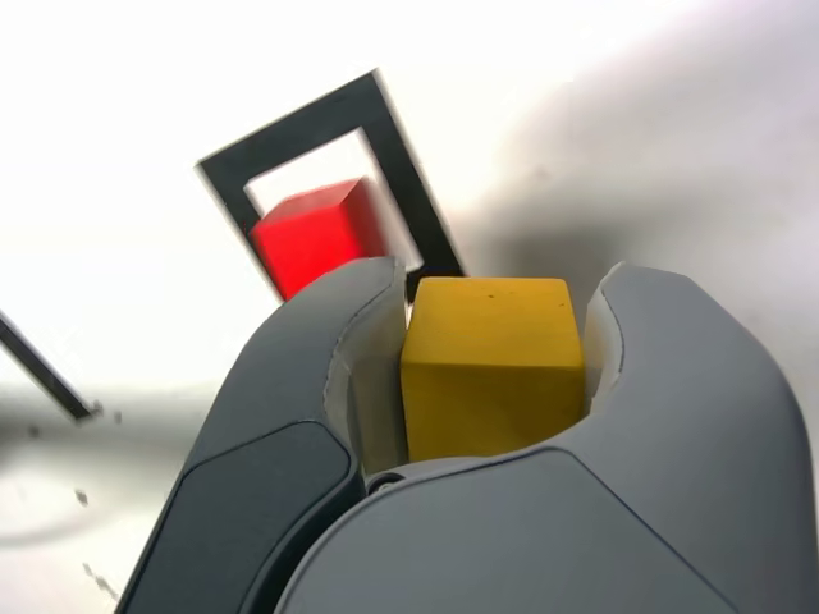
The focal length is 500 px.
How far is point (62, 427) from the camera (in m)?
0.342
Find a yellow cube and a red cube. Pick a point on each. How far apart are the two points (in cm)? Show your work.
Yellow cube: pixel (493, 386), depth ≈ 10.6 cm
Red cube: pixel (320, 229), depth ≈ 19.9 cm
Gap across the image ≈ 7.1 cm
Depth gap = 19.9 - 10.6 = 9.3 cm
Total distance = √(gap across the image² + depth gap²) = √(7.1² + 9.3²) = 11.7 cm
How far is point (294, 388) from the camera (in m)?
0.081
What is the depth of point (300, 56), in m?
0.205
